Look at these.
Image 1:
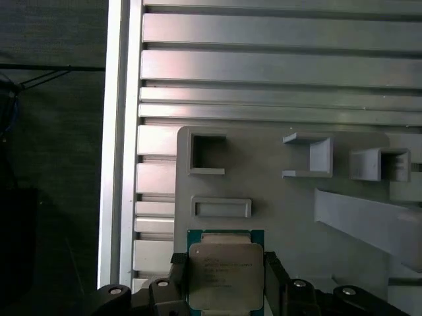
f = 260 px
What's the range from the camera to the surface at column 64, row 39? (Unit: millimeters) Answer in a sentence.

The distance between the lens and the surface at column 64, row 39 is 1153 mm.

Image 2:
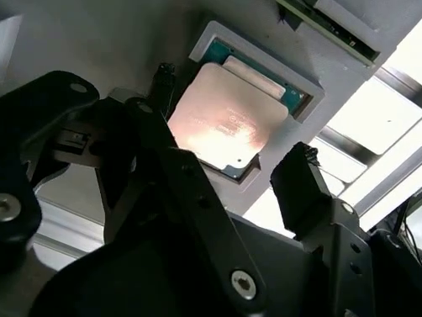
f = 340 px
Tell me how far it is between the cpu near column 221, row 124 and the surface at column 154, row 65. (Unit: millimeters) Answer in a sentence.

The segment joining the cpu near column 221, row 124 and the surface at column 154, row 65 has a length of 39 mm.

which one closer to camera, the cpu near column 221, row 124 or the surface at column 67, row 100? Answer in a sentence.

Of the cpu near column 221, row 124 and the surface at column 67, row 100, the camera is closer to the surface at column 67, row 100.

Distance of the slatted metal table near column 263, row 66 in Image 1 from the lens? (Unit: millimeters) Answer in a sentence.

Relative to the camera, the slatted metal table near column 263, row 66 in Image 1 sits at a depth of 274 mm.

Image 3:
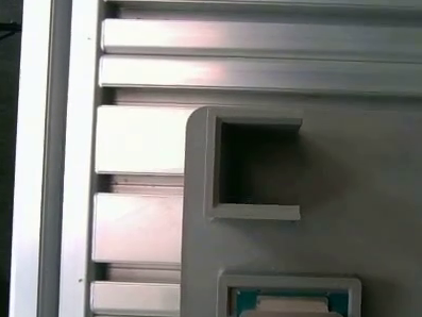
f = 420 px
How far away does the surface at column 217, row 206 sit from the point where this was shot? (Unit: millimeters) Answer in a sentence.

In camera coordinates, the surface at column 217, row 206 has a depth of 145 mm.

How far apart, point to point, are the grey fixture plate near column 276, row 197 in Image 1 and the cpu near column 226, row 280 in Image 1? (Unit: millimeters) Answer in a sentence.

Measured in 3D, the distance from the grey fixture plate near column 276, row 197 in Image 1 to the cpu near column 226, row 280 in Image 1 is 133 mm.

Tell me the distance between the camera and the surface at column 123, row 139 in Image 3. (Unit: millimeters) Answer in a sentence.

Measured from the camera, the surface at column 123, row 139 in Image 3 is 199 mm away.

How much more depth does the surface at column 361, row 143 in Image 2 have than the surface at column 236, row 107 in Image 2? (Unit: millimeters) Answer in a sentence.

The front-to-back separation from the surface at column 236, row 107 in Image 2 back to the surface at column 361, row 143 in Image 2 is 36 mm.

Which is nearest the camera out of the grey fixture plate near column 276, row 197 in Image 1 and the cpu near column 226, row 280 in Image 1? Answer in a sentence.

Of the grey fixture plate near column 276, row 197 in Image 1 and the cpu near column 226, row 280 in Image 1, nearest the camera position is the cpu.

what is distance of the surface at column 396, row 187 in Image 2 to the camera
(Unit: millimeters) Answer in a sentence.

From the lens, the surface at column 396, row 187 in Image 2 is about 192 mm away.

